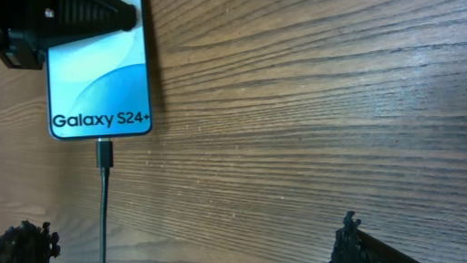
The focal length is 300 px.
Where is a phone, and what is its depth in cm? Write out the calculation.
Pixel: (99, 106)
Opposite edges: (48, 55), (145, 50)
Size in the image = sqrt((145 - 48)**2 + (55 - 50)**2) = 97 px
True size ~ 7.2 cm
Distance = focal length * true size / size in the image = 300 * 7.2 / 97 = 22.3 cm
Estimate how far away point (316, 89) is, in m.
0.174
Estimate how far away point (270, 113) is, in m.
0.194
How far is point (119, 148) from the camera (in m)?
0.302
